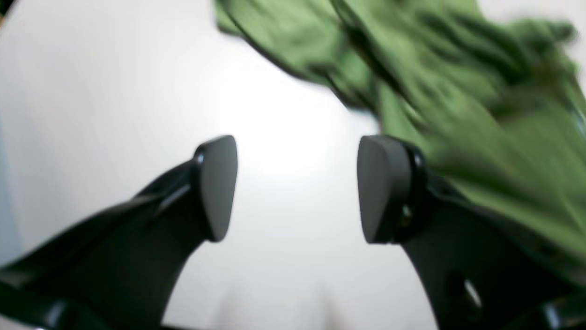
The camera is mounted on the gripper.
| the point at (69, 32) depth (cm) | 28.9 |
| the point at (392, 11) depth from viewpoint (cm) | 27.5 |
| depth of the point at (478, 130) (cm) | 22.6 |
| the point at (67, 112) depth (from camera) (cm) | 25.7 |
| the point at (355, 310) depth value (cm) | 19.7 |
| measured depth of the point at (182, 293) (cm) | 20.4 |
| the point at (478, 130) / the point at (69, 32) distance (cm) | 44.0 |
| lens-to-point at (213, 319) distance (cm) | 19.8 |
